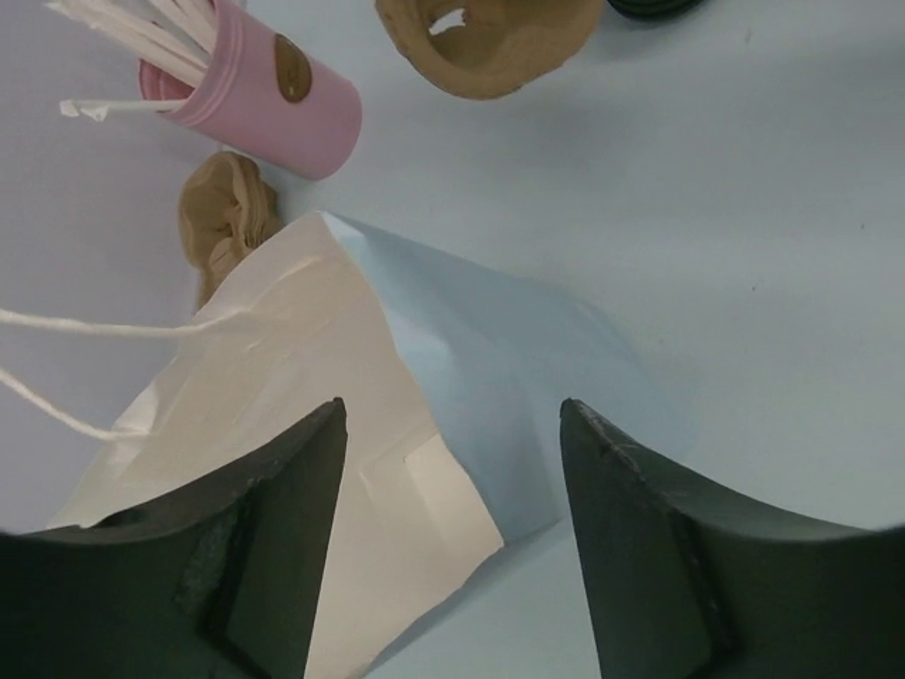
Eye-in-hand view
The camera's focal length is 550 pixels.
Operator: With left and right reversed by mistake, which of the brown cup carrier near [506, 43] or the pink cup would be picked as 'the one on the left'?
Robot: the brown cup carrier
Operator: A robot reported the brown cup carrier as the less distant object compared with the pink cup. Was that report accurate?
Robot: yes
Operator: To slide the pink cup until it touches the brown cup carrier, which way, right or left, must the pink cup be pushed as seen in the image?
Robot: right
